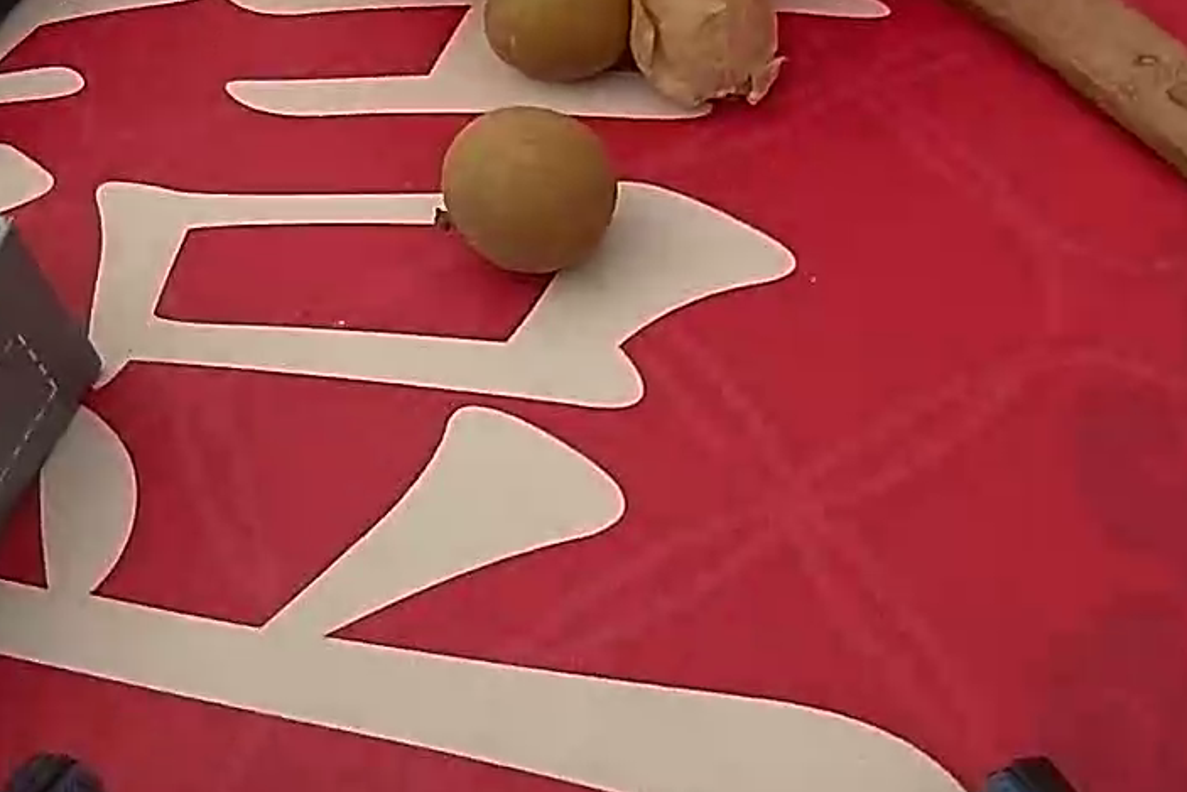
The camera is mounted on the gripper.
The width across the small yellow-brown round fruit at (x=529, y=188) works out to 27 mm.
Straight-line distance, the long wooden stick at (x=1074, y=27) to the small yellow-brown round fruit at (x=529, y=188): 121 mm.
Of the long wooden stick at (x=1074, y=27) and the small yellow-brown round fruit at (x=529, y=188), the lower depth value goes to the small yellow-brown round fruit.
